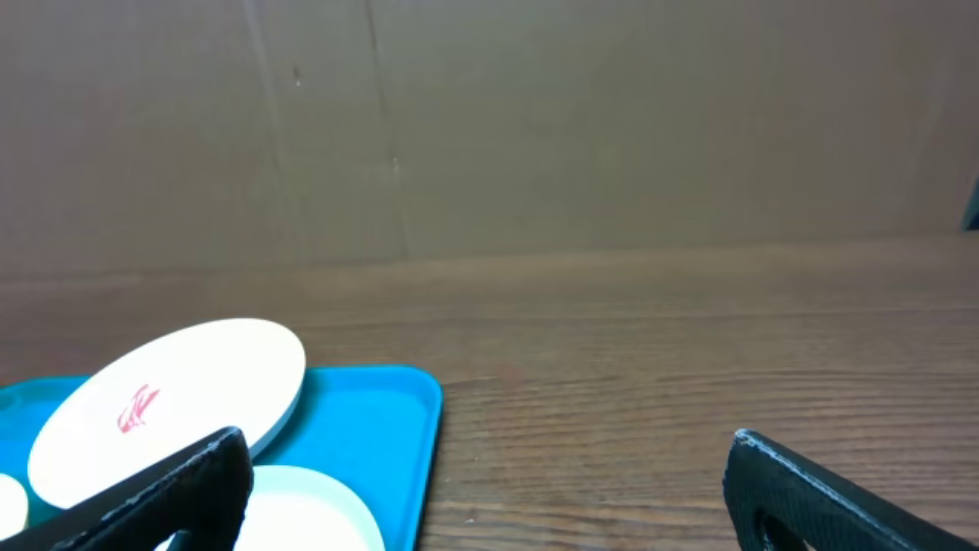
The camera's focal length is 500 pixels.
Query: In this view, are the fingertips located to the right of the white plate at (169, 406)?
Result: yes
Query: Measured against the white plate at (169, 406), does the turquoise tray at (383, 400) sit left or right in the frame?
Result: right
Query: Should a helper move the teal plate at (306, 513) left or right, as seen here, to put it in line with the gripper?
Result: right
